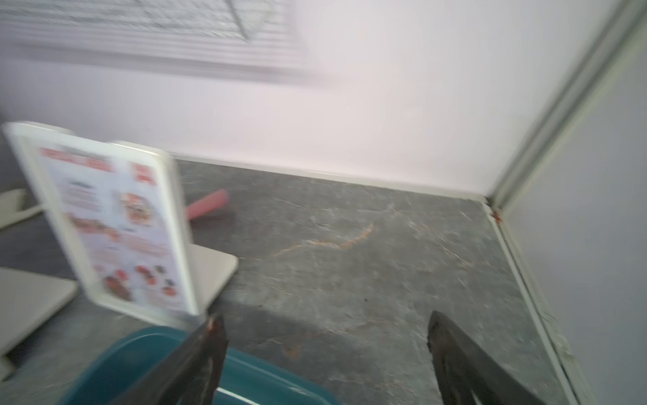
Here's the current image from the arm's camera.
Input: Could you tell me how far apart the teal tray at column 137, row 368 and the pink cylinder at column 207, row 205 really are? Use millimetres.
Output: Close to 227 millimetres.
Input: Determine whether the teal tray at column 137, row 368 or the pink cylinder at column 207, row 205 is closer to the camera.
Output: That's the teal tray.
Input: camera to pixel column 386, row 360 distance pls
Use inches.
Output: I'd estimate 11.0 inches.
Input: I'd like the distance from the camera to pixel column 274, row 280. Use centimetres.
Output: Roughly 34.3 centimetres from the viewpoint.
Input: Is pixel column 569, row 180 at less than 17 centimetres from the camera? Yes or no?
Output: No.
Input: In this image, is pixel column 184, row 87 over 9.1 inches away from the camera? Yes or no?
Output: Yes.
